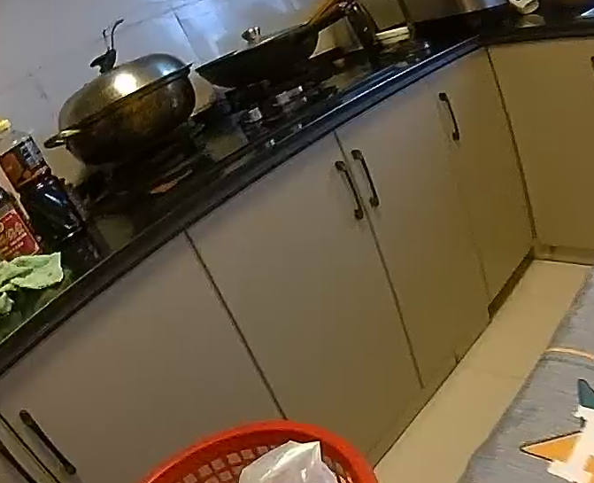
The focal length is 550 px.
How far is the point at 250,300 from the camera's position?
3.039 feet

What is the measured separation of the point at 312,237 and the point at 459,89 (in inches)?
26.84

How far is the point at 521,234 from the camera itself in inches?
65.50

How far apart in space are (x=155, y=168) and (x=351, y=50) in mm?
965

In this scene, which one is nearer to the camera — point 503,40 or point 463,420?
point 463,420

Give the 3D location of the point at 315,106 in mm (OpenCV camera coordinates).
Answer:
(42, -283, 1112)

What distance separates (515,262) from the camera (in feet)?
5.392

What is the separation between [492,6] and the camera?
1.465m

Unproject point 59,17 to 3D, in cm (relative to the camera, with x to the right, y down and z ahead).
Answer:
(-55.5, -60.2, 119.8)

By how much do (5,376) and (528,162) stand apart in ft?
5.046

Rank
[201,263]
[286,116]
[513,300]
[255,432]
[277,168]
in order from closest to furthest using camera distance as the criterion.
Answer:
[255,432] < [201,263] < [277,168] < [286,116] < [513,300]

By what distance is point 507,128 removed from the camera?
1.574 meters

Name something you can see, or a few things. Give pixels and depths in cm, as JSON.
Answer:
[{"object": "cluttered black counter", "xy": [71, 283], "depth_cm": 72.5}, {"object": "basket", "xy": [212, 473], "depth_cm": 38.4}]

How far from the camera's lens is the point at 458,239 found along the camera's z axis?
54.64 inches

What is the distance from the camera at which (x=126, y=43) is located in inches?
52.28

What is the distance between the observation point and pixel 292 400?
100.2cm

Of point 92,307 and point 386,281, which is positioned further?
point 386,281

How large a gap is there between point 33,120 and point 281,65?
59.1 cm
